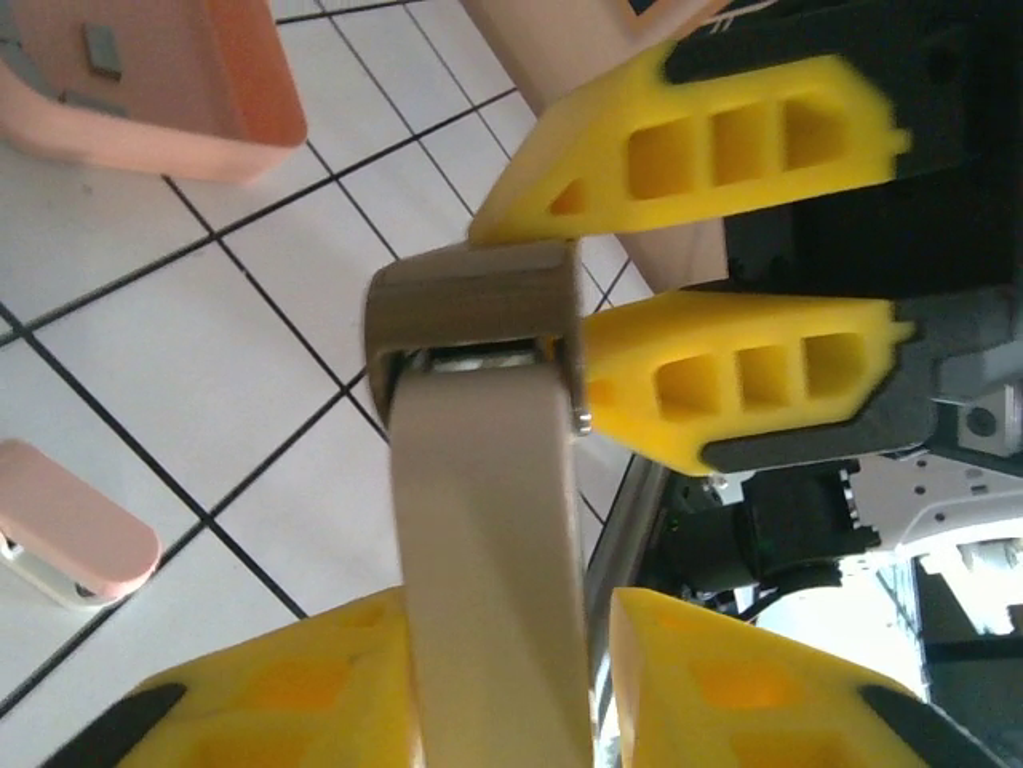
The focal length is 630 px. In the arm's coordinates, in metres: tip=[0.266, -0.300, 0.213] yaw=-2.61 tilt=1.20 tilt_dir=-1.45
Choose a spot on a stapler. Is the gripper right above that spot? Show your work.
Stapler: at (481, 530)
Going straight down, the gripper lands at: (97, 709)
Gap right in the image ~ -0.022 m (measured in the arm's xy plane; from this camera angle, the point appears right of the landing spot)
Gap up in the image ~ 0.004 m
Image right, in the arm's axes = (cos(yaw), sin(yaw)) = (cos(-2.61), sin(-2.61)) = (-0.862, -0.507)
Image up, in the arm's axes = (-sin(yaw), cos(yaw)) = (0.507, -0.862)
Move = gap right * image right + gap up * image up = -0.022 * (-0.862, -0.507) + 0.004 * (0.507, -0.862) = (0.021, 0.008) m
Target = tip + move = (0.266, -0.300) + (0.021, 0.008) = (0.287, -0.292) m
Length of the move = sqrt(0.021**2 + 0.008**2) = 0.022 m
Lined up (within 0.02 m)? 0.022 >= 0.02, so no
